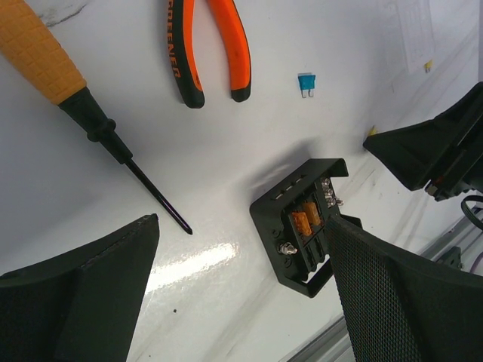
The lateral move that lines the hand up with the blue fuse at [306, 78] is 6.3cm to the right.
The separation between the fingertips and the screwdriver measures 11.6cm.
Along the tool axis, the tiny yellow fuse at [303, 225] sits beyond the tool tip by 3.5cm.
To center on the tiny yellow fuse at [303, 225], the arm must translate right.
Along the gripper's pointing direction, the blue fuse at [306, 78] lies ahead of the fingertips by 15.2cm.
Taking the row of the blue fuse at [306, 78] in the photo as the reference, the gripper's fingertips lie below it.
